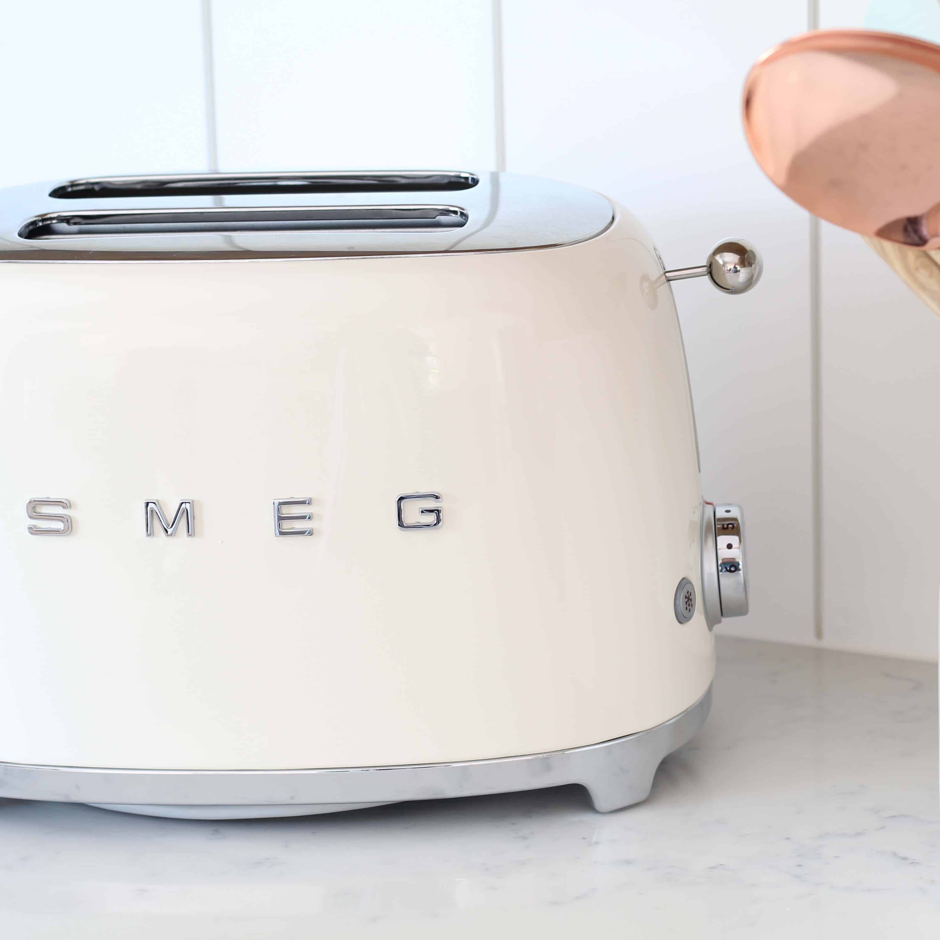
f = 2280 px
Tip to tip, the toaster bread slot at (243, 220) measures about 166 millimeters.
